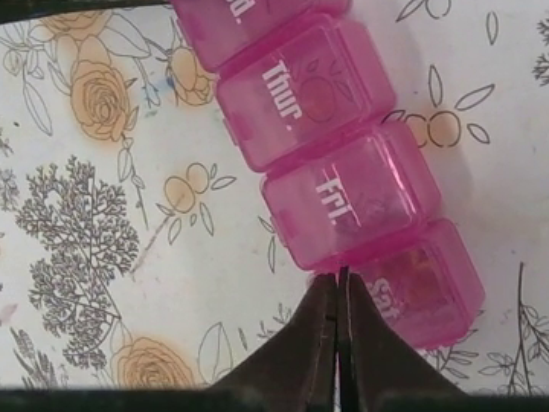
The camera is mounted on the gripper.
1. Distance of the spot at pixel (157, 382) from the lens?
about 23 cm
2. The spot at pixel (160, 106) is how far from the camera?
about 20 cm
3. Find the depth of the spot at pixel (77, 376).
about 25 cm
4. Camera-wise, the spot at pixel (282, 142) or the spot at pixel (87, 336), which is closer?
the spot at pixel (282, 142)
